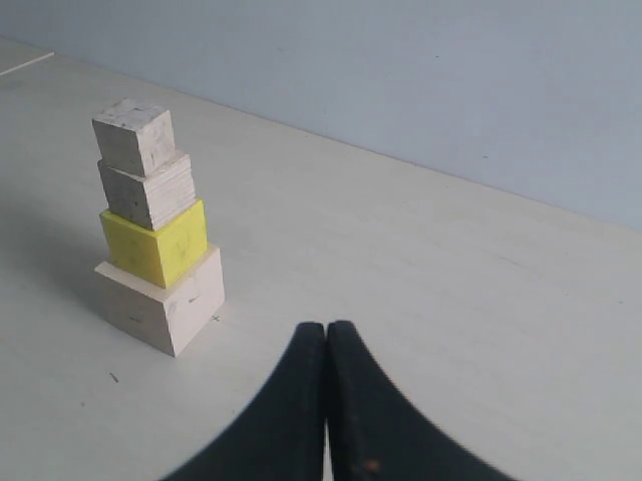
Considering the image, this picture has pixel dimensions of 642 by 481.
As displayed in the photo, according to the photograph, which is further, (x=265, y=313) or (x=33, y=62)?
(x=33, y=62)

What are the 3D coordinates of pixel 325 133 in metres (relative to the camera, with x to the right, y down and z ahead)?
(0.009, -0.143, 0.800)

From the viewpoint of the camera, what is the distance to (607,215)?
65.4 centimetres

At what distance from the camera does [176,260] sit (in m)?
0.429

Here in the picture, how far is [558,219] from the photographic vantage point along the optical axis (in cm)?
66.2

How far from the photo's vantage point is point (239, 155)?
74.3 cm

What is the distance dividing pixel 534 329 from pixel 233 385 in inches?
12.27

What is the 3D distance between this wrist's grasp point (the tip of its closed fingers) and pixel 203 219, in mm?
342

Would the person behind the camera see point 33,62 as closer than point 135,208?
No

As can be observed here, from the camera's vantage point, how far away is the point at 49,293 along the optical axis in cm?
52.1

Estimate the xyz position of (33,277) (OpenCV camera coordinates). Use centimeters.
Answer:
(-30.8, 5.9, 53.7)

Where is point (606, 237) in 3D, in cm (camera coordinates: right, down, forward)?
(36.6, 2.1, 63.8)

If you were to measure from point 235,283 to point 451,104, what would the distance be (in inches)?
14.71

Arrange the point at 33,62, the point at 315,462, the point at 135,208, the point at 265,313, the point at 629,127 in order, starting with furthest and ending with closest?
the point at 33,62, the point at 629,127, the point at 265,313, the point at 135,208, the point at 315,462

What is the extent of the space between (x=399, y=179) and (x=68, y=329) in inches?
18.00

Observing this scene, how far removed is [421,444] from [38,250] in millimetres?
601

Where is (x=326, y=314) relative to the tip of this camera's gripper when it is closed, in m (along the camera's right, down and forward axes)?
(0.006, 0.063, 0.398)

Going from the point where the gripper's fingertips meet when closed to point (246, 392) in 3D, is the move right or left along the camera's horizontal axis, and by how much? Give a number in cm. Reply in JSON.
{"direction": "left", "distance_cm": 6.8}

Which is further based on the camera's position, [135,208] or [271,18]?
[271,18]

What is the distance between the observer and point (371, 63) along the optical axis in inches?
27.24

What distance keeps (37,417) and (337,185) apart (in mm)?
437

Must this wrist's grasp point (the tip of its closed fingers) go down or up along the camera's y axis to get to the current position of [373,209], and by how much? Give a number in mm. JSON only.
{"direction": "up", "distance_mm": 50}

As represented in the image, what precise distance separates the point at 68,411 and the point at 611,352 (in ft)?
1.685

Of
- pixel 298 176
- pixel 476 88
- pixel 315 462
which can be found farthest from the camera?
pixel 298 176

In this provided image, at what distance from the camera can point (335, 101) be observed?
2.484 feet

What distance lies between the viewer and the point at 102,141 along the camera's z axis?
36.4 cm

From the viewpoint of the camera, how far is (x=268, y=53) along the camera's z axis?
76.8 cm
